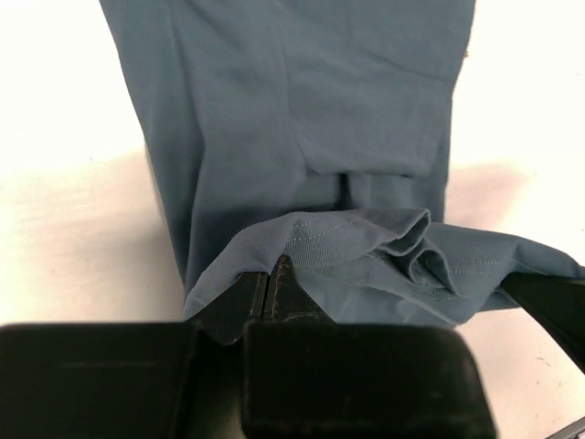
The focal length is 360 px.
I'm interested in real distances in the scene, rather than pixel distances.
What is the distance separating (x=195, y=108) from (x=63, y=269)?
0.395 feet

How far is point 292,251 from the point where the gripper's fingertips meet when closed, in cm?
1.1

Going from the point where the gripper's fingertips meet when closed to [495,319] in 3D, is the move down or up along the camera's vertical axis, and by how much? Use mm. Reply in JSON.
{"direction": "down", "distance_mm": 86}

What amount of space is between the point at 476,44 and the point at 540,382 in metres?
0.414

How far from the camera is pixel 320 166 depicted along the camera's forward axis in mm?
245

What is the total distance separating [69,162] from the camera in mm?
194

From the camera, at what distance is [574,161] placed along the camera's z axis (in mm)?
366

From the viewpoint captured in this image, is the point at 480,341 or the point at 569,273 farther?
the point at 480,341

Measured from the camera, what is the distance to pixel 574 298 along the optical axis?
187 mm

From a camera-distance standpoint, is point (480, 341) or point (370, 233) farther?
point (480, 341)

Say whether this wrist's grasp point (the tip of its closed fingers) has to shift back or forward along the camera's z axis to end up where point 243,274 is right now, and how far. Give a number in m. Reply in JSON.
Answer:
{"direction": "back", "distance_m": 0.032}

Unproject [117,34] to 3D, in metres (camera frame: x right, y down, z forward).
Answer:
(-0.089, -0.100, 0.188)

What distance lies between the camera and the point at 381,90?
0.847 feet

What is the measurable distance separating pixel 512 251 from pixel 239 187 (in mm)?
163

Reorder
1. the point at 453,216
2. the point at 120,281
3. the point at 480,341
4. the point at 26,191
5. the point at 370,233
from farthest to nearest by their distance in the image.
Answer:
the point at 480,341 → the point at 453,216 → the point at 120,281 → the point at 26,191 → the point at 370,233

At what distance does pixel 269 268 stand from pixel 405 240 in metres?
0.084

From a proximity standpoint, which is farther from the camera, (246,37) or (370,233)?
(246,37)

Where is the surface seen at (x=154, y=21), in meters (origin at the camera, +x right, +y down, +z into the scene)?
(-0.072, -0.110, 0.194)

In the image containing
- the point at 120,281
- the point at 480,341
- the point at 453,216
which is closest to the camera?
the point at 120,281

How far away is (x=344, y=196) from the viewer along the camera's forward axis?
26.3cm

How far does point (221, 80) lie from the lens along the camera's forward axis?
0.210m

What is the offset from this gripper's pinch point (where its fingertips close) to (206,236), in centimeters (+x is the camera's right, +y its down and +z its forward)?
(-4.5, -0.8, 7.6)

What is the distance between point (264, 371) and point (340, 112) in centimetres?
23.6

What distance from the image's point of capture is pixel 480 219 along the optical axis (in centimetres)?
33.1

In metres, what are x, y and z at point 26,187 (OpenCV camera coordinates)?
(-0.138, -0.019, 0.189)

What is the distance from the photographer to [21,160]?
0.186 m
